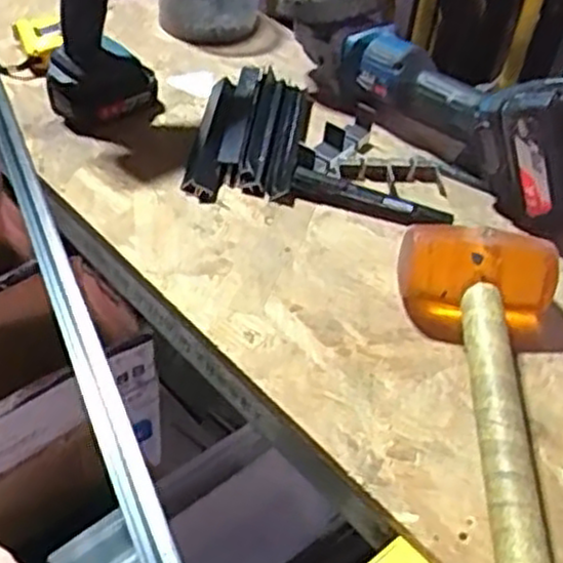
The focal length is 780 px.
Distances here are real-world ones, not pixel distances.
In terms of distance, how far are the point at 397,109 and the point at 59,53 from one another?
1.054 feet

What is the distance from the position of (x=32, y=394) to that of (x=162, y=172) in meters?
0.423

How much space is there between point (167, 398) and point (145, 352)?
8.5 centimetres

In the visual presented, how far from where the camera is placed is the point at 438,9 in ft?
6.428

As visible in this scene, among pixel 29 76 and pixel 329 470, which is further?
pixel 29 76

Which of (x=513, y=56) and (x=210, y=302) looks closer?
(x=210, y=302)

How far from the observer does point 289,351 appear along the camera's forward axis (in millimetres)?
553

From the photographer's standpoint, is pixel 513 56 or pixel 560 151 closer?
pixel 560 151

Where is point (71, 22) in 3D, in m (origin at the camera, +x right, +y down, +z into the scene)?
(-0.188, -0.232, 0.698)

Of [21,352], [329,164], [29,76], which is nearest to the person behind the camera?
[329,164]

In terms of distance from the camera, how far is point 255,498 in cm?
90.4

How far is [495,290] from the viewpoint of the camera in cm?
54.8

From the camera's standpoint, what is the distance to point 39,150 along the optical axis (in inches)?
27.95

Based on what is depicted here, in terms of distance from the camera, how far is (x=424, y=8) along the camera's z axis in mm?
2026

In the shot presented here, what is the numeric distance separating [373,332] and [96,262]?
240mm

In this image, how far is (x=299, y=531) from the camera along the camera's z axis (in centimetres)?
88.4

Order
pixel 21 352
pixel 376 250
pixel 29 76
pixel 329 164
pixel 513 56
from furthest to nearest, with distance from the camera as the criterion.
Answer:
pixel 21 352
pixel 513 56
pixel 29 76
pixel 329 164
pixel 376 250

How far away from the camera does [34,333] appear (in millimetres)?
1142

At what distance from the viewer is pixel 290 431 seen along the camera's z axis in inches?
20.47

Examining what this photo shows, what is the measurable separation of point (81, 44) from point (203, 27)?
0.213m

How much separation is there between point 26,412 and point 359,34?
619 millimetres

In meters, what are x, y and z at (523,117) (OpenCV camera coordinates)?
(0.190, -0.129, 0.621)

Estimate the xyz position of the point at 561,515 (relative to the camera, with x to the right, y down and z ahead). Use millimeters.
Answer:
(171, 143, 483)
